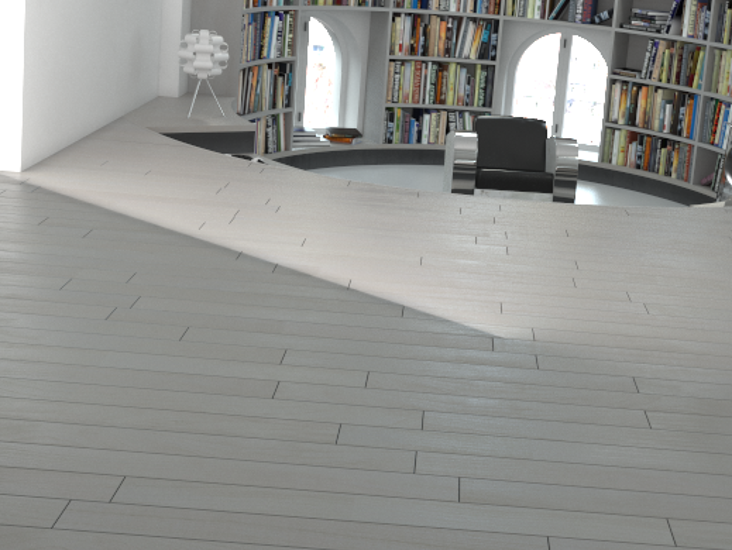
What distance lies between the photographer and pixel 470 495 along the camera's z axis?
116 inches

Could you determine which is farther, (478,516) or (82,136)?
(82,136)

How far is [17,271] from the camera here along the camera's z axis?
4396mm

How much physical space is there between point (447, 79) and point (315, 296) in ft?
20.2

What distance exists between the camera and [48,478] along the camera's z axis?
115 inches

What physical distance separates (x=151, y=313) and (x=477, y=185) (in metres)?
4.31

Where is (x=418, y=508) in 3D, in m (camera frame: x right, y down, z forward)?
(0.12, 0.52, 2.86)

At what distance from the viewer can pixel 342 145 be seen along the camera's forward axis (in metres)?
9.98

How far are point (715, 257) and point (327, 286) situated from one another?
1784 millimetres

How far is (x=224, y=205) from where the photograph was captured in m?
5.52

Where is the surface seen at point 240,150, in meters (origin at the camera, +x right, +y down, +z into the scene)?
(-0.75, -0.75, 7.57)

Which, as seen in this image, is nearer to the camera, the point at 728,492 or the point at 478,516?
the point at 478,516

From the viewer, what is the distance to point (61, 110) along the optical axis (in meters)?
6.37

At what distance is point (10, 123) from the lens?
5.82 m

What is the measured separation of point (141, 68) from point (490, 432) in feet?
17.0

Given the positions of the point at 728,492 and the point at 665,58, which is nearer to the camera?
the point at 728,492

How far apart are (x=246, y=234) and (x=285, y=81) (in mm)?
4537

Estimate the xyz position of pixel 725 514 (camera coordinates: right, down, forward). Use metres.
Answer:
(0.84, 0.55, 2.91)

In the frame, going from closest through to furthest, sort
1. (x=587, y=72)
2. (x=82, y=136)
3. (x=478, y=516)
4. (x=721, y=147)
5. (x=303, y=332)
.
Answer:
(x=478, y=516) < (x=303, y=332) < (x=82, y=136) < (x=721, y=147) < (x=587, y=72)

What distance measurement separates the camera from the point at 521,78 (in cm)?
3347

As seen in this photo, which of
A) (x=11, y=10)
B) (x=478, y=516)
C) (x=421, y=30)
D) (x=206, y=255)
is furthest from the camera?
(x=421, y=30)

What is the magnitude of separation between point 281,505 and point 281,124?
22.6 ft

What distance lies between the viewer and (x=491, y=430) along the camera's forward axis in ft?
10.8
